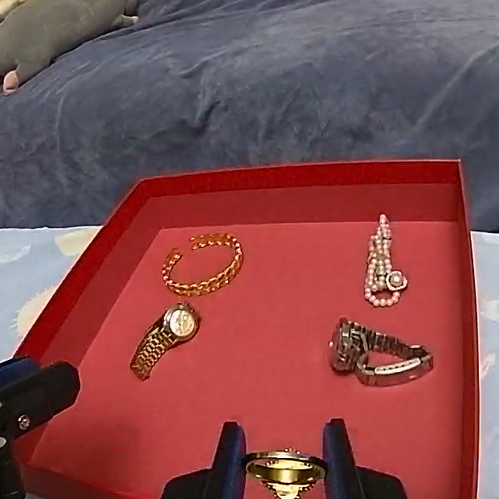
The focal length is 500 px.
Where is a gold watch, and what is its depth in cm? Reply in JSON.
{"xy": [176, 326], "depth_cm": 29.5}
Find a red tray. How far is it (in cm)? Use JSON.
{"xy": [256, 366], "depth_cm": 27.8}
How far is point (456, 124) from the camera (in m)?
0.64
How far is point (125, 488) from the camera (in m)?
0.23
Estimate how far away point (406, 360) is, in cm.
24.3
